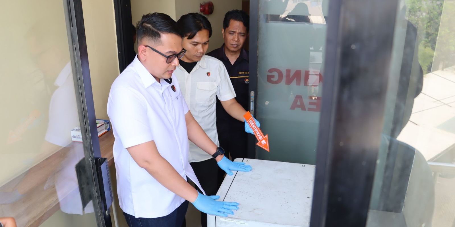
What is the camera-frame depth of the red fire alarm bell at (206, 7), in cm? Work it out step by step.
Edges: (199, 8), (213, 8)
Physical size across the line of sight ≈ 16.3 cm
Apparent size = 213 - 199 = 14 px
Focal length ≈ 330 px
Distance from the camera = focal length * physical size / apparent size = 330 * 16.3 / 14 = 384.2 cm
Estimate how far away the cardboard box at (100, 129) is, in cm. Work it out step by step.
Edges: (71, 137), (110, 124)
Physical size across the line of sight ≈ 26.2 cm
Apparent size = sqrt((110 - 71)^2 + (137 - 124)^2) = 41 px
Distance from the camera = focal length * physical size / apparent size = 330 * 26.2 / 41 = 210.9 cm
